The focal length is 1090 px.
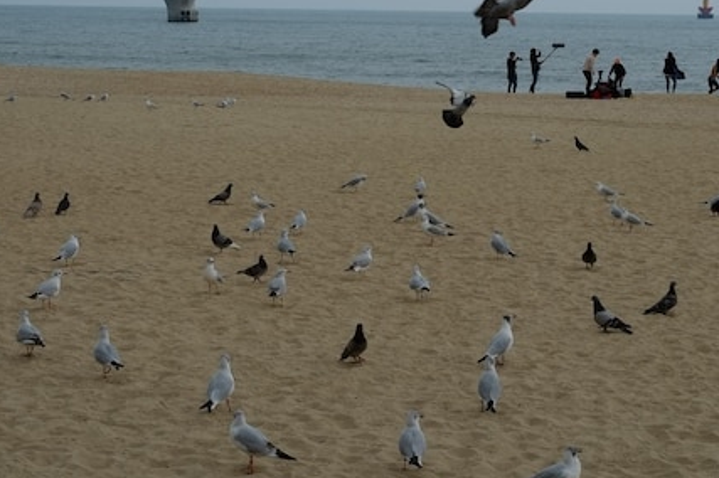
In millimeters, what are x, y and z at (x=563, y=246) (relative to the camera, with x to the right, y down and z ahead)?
(2980, 111, 15938)

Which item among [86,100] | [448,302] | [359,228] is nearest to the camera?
[448,302]

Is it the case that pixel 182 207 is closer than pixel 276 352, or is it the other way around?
pixel 276 352

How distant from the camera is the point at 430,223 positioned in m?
16.1

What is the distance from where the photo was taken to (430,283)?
1386 centimetres

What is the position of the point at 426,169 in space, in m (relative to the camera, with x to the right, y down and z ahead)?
(1.39, -1.44, 22.46)

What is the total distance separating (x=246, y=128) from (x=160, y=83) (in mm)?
15861

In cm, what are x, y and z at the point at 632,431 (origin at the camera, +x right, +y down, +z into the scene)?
(226, 160, 907)

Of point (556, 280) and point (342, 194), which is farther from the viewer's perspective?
point (342, 194)

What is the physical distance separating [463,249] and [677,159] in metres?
10.3

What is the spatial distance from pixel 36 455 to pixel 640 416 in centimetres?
498

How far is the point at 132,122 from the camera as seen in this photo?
95.2 ft

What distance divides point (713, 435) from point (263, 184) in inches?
497

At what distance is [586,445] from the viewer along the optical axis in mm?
8751

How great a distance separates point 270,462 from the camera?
8.35 m

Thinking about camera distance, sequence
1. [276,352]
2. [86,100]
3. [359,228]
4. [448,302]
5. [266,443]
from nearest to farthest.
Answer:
[266,443] → [276,352] → [448,302] → [359,228] → [86,100]

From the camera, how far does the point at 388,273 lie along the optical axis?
1441 cm

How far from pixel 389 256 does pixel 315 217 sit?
8.87 ft

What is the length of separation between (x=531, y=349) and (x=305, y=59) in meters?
69.9

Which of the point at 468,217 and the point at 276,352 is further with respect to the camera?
the point at 468,217

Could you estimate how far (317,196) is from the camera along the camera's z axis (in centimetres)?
1943

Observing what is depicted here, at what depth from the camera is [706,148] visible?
85.1ft

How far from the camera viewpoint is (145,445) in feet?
28.3
